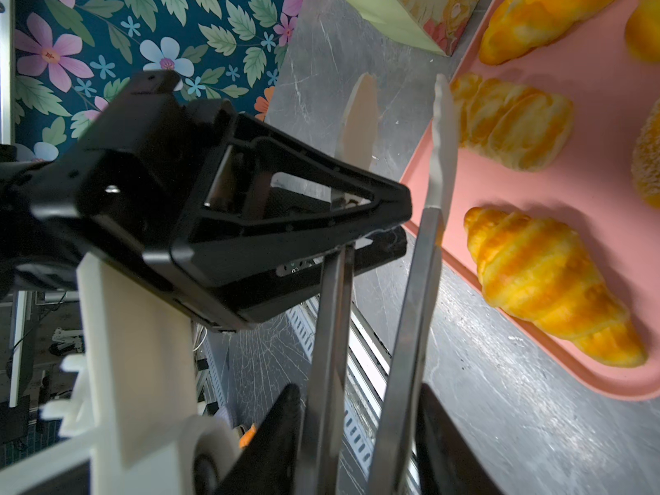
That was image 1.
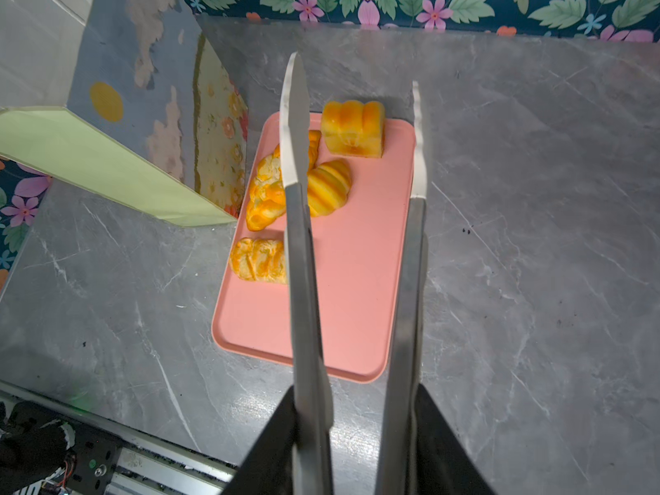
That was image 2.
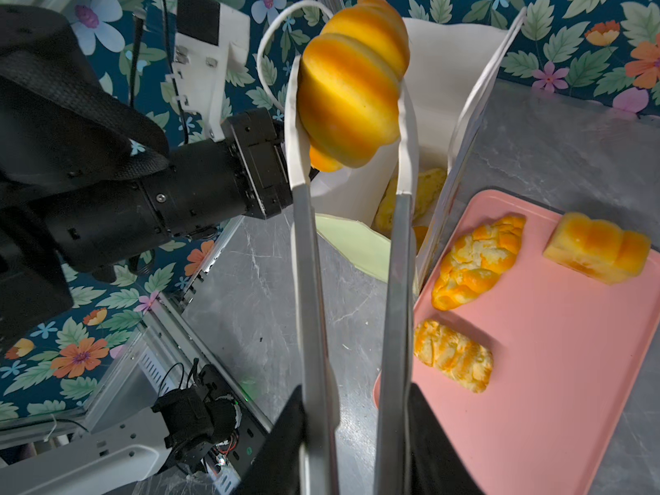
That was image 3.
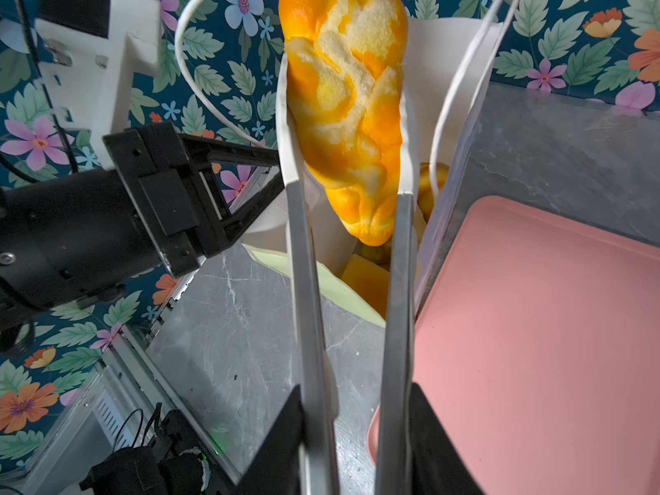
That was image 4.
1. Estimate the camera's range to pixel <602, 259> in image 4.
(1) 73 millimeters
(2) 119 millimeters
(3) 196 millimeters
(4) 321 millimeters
(4)
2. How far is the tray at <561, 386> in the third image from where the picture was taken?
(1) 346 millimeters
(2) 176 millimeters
(1)
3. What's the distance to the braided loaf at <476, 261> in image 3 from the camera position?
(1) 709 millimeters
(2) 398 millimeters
(2)
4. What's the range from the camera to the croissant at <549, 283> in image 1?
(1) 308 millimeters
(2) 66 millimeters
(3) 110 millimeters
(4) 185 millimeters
(4)
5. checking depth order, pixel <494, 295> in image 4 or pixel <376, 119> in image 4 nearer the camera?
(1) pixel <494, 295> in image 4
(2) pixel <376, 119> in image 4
(2)
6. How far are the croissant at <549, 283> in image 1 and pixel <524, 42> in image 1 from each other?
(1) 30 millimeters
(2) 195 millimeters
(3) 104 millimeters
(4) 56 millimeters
(2)
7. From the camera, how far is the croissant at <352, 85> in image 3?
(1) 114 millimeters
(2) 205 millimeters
(1)
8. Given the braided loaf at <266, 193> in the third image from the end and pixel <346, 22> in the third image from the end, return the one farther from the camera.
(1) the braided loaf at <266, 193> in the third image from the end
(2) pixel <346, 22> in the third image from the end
(2)
